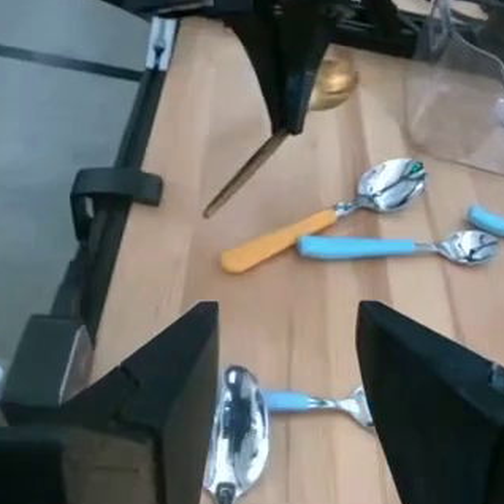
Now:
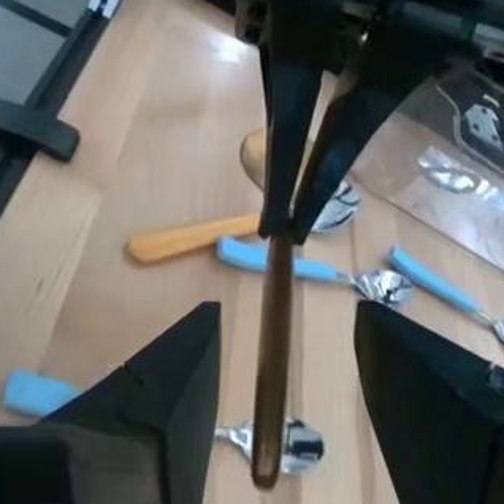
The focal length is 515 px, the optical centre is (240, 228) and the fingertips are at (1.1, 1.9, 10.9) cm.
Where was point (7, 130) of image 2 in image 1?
[105, 192]
